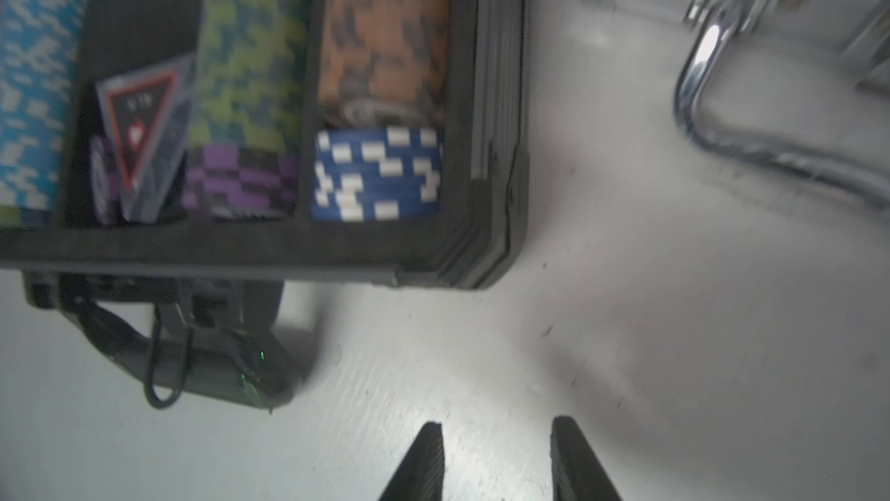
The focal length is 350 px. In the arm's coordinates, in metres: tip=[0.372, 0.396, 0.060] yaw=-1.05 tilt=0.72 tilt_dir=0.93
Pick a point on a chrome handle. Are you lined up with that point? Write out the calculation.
Chrome handle: pixel (851, 175)
Where the gripper would land if lowered vertically: (488, 400)
Gap right in the picture: about 0.107 m
Gap up in the picture: about 0.066 m
Picture right, in the arm's axes = (cos(yaw), sin(yaw)) = (cos(-1.05), sin(-1.05)) = (0.498, -0.867)
Picture up, in the arm's axes = (-sin(yaw), cos(yaw)) = (0.867, 0.498)
Move = gap right * picture right + gap up * picture up = 0.107 * (0.498, -0.867) + 0.066 * (0.867, 0.498) = (0.111, -0.060) m
Target = tip + move = (0.372, 0.396) + (0.111, -0.060) = (0.483, 0.336) m
Distance to move = sqrt(0.111^2 + (-0.060)^2) = 0.126 m
Lined up (within 0.02 m)? 0.126 >= 0.02, so no
